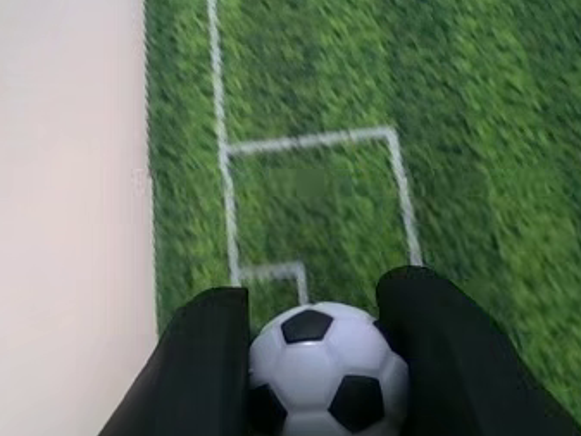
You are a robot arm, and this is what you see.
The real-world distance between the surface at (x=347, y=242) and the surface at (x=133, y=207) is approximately 3.9 cm.
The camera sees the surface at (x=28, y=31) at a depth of 13.9 cm.
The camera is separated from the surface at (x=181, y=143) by 12.6 cm.
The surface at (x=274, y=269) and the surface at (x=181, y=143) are 3.0 cm apart.
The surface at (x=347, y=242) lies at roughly 11.6 cm from the camera.
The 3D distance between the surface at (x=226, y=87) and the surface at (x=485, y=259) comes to 5.7 cm.
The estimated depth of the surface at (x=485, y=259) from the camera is 11.3 cm.
